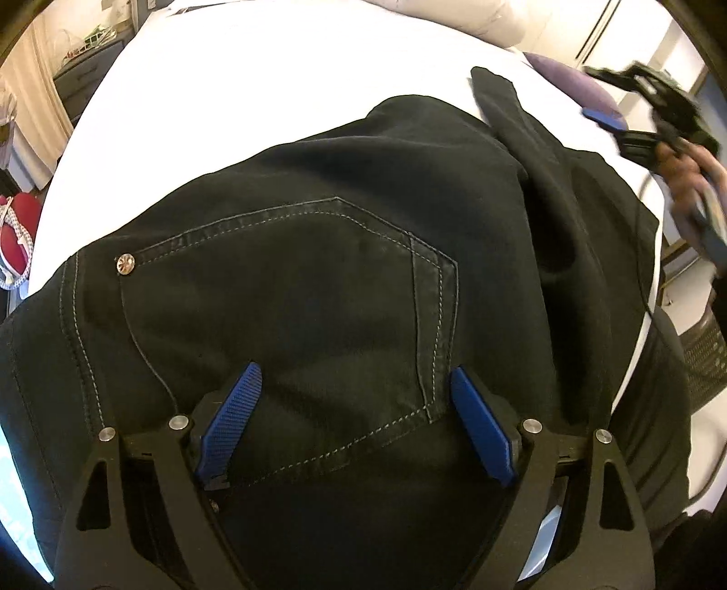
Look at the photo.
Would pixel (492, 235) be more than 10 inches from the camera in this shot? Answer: no
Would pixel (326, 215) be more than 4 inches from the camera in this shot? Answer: yes
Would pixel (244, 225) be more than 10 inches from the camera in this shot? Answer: no
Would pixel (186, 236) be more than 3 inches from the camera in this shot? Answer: yes
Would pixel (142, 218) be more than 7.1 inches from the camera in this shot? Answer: no
